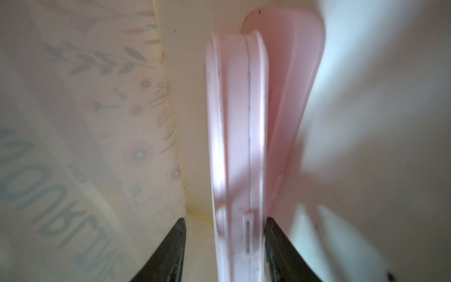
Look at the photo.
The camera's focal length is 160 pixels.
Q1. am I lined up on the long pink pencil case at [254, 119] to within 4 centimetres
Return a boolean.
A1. false

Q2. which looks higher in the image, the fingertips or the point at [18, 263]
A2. the fingertips

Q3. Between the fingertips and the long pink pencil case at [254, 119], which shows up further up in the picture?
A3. the long pink pencil case at [254, 119]

